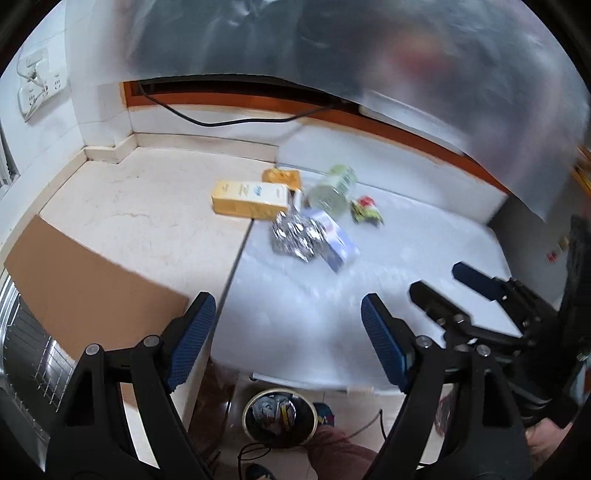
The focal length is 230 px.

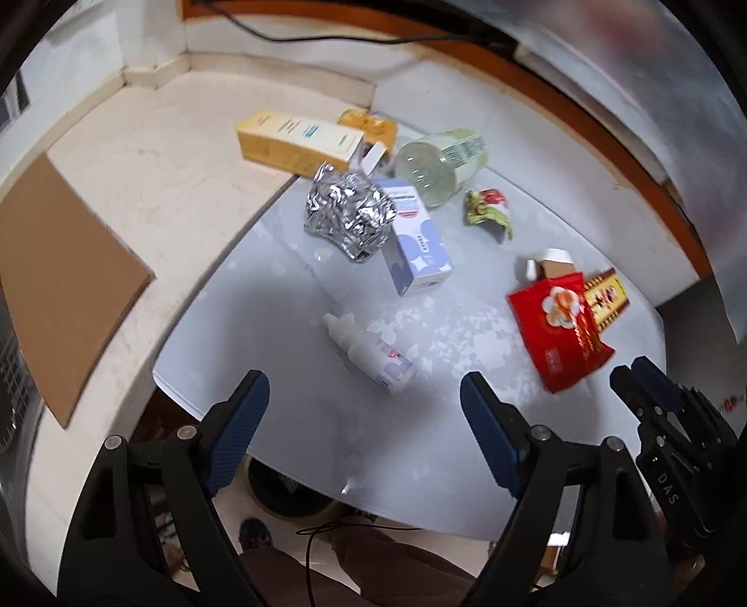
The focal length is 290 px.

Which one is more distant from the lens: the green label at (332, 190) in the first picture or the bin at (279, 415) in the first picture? bin
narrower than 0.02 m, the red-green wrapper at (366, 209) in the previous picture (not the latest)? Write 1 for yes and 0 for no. 0
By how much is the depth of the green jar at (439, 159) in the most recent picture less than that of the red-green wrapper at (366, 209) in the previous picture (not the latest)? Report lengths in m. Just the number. 0.156
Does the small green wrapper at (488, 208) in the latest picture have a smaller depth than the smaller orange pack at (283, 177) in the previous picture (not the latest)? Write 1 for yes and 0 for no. 1
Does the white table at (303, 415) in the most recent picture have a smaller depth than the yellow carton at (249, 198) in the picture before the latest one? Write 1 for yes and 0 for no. 1
